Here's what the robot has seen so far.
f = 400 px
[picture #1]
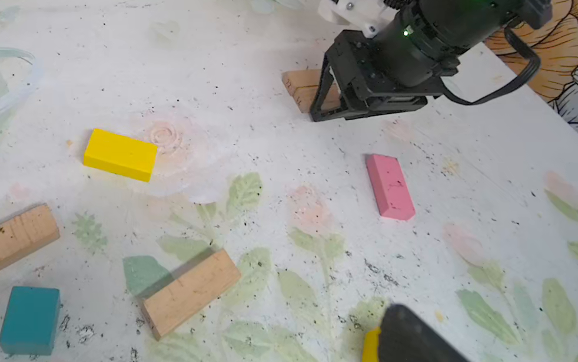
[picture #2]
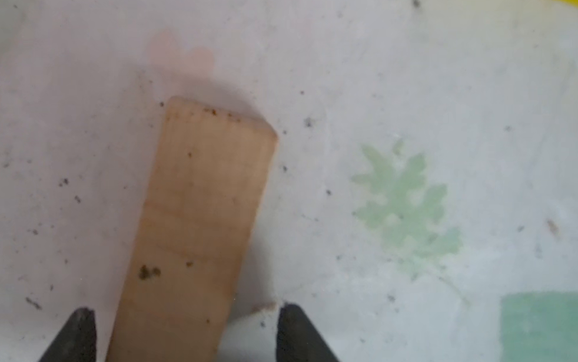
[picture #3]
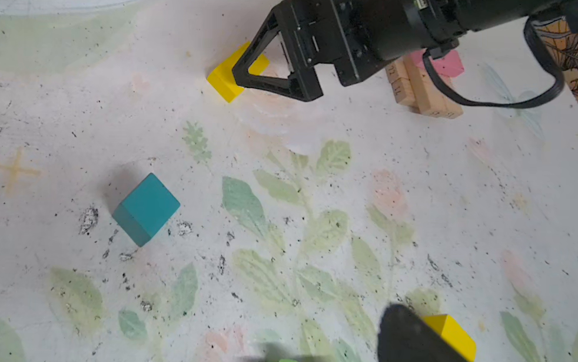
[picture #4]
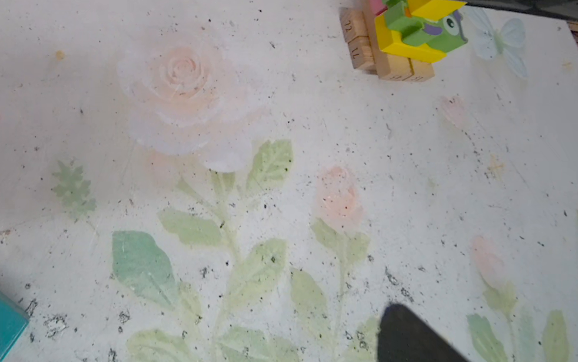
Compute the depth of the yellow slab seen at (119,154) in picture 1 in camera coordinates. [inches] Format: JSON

{"answer_in": 12.8}

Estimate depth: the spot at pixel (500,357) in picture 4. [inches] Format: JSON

{"answer_in": 15.6}

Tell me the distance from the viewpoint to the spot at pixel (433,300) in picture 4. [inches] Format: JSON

{"answer_in": 14.5}

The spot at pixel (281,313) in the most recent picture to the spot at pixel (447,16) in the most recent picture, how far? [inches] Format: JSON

{"answer_in": 10.1}

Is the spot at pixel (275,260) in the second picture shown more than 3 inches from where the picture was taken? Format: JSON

{"answer": true}

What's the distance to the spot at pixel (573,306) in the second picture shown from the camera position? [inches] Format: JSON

{"answer_in": 5.1}

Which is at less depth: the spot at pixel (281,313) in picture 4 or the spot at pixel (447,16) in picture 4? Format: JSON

{"answer": "spot at pixel (281,313) in picture 4"}

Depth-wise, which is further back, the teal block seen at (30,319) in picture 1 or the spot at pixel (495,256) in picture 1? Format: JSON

{"answer": "spot at pixel (495,256) in picture 1"}

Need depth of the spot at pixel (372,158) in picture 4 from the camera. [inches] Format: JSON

{"answer_in": 14.3}

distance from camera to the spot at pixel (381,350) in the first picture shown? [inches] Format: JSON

{"answer_in": 4.5}

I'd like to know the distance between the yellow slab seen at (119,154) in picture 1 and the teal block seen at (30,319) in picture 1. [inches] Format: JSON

{"answer_in": 5.5}

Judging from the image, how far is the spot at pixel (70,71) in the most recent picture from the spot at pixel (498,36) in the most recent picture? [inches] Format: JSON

{"answer_in": 19.1}

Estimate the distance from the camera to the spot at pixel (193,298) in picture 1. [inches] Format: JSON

{"answer_in": 11.8}

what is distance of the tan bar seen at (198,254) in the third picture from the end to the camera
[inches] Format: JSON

{"answer_in": 3.4}

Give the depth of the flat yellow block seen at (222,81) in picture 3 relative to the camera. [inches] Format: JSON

{"answer_in": 13.4}

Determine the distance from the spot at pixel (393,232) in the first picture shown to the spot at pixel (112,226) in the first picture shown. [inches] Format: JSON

{"answer_in": 10.3}

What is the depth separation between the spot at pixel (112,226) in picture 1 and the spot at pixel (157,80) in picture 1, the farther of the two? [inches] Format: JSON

{"answer_in": 3.7}

